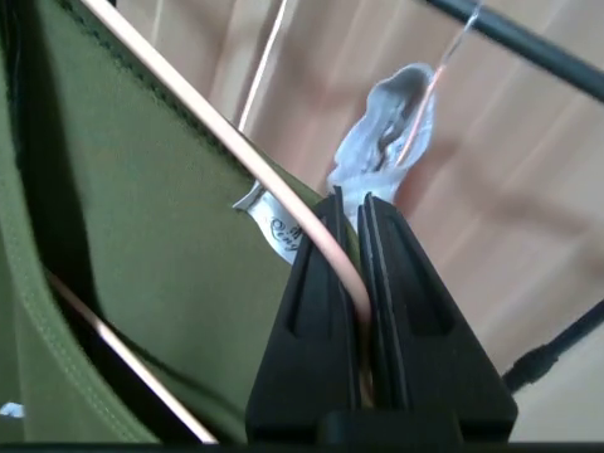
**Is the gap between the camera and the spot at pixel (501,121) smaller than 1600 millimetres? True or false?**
true

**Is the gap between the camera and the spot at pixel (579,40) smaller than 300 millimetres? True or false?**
false

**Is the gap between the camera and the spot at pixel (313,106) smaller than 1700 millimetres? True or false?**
true

